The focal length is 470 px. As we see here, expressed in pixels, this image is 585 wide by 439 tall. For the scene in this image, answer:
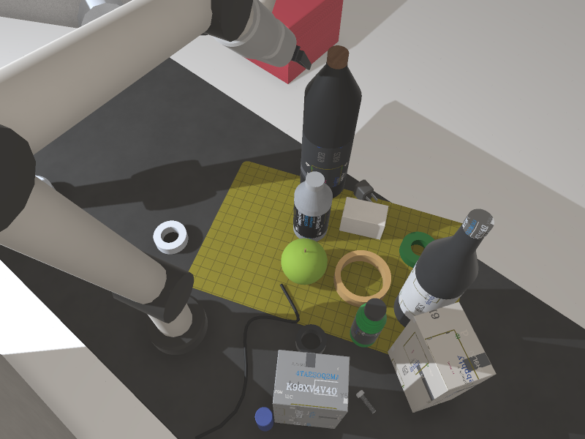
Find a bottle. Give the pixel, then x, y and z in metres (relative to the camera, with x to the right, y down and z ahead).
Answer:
(444,269), at (0.194, 0.064, 0.603)

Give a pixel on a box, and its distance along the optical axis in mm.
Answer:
(439, 357), 580 mm

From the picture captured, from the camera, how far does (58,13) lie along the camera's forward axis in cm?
57.9

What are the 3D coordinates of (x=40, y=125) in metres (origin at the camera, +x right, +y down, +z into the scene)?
(-0.164, -0.061, 0.307)

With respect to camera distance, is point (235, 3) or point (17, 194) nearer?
point (17, 194)

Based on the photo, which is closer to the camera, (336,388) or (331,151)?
(336,388)

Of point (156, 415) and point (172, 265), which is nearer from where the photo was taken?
point (172, 265)

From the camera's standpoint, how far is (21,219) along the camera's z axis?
0.321 meters

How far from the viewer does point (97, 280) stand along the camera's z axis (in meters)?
0.461

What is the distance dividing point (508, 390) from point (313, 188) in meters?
0.436

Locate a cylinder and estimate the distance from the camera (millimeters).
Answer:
(264, 418), 649 millimeters

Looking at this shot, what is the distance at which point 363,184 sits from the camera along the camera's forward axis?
34.67 inches

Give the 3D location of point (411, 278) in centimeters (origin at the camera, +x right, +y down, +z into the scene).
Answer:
(17.3, 8.6, 68.6)

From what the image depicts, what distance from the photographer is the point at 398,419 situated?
0.709m

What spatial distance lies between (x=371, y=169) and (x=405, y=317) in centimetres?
109.3

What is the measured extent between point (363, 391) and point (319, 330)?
11.4cm

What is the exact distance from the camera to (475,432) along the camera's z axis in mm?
702

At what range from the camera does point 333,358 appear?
584 mm

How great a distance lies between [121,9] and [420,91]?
1.781 metres

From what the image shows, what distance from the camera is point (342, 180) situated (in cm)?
87.2
